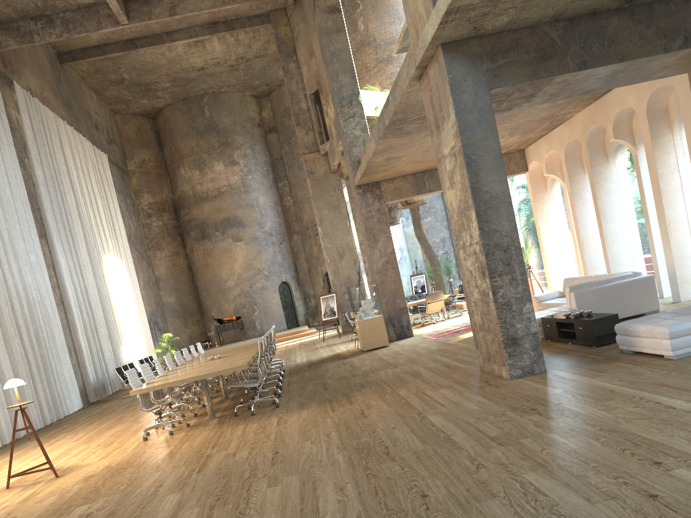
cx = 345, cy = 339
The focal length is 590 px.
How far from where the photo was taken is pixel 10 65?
15863mm

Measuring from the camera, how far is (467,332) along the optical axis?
12.8m

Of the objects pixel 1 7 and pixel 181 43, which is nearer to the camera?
pixel 1 7

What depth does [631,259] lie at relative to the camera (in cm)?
1194

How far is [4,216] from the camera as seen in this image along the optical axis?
1303cm

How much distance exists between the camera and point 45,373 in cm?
1328

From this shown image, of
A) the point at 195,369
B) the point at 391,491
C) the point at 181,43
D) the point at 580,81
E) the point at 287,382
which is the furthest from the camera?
the point at 181,43

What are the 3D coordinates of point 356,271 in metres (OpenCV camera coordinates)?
(0.40, -2.43, 21.28)

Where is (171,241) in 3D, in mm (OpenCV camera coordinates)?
(-8210, -4584, 27912)

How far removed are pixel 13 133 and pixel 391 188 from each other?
31.7 feet

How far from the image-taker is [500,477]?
3.89 meters

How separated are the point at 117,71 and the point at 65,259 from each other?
1030 cm

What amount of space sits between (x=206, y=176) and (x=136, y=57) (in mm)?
6094

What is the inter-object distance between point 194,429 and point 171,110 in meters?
22.8

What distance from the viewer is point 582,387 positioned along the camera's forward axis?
5750 millimetres

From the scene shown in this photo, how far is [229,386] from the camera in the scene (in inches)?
333

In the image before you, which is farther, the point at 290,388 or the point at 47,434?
the point at 47,434

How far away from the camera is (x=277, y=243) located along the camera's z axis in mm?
28155

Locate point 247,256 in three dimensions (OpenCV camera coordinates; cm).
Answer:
(-452, -380, 2731)

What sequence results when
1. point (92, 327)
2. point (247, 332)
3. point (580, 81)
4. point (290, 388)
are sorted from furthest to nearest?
point (247, 332)
point (92, 327)
point (290, 388)
point (580, 81)

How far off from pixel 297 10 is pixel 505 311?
17.4m

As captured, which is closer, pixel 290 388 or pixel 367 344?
pixel 290 388

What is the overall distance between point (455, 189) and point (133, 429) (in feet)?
20.7
